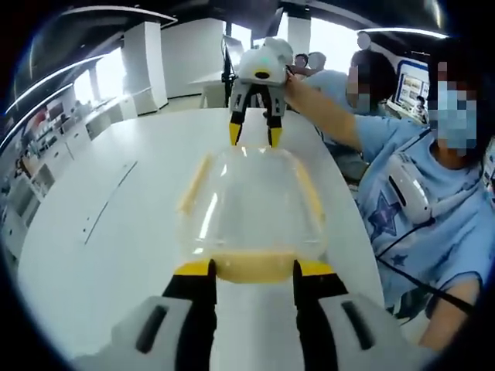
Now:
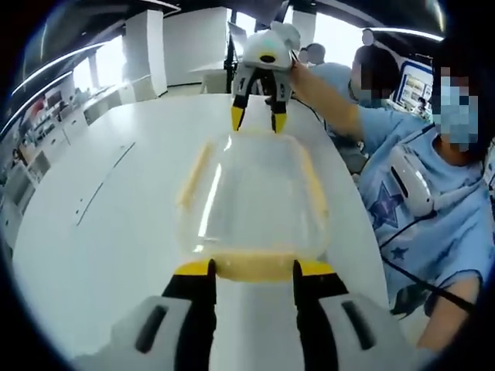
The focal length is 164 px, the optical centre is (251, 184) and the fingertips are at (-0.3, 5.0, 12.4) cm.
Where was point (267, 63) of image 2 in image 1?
[261, 79]
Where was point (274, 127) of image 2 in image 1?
[271, 142]
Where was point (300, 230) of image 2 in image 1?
[298, 234]
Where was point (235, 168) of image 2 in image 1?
[235, 181]
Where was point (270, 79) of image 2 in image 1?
[265, 94]
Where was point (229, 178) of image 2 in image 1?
[229, 191]
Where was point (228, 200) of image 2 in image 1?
[229, 209]
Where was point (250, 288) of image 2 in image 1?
[251, 293]
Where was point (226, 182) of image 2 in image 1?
[226, 194]
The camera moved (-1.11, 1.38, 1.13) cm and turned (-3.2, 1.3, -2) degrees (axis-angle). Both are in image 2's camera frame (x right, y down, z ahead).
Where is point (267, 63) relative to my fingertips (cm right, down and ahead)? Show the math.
Match in image 1: (261, 79)
Lens distortion: too large to triangulate
Estimated depth ≈ 19.8 cm
Right of the camera ≈ 2.3 cm
Down from the camera ≈ -18.3 cm
From the fingertips = (right, down, depth) - fingertips = (2.3, -18.3, 19.8) - (-0.3, 5.0, 12.4) = (2.6, -23.3, 7.4) cm
Would closing now pinch that exact spot? no
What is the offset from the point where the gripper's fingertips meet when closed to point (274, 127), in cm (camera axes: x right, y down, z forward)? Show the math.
Match in image 1: (271, 142)
Lens distortion: too large to triangulate
Estimated depth ≈ 25.4 cm
Right of the camera ≈ 3.8 cm
Down from the camera ≈ -9.2 cm
From the fingertips = (right, down, depth) - fingertips = (3.8, -9.2, 25.4) - (-0.3, 5.0, 12.4) = (4.1, -14.2, 13.0) cm
Would closing now pinch that exact spot? no
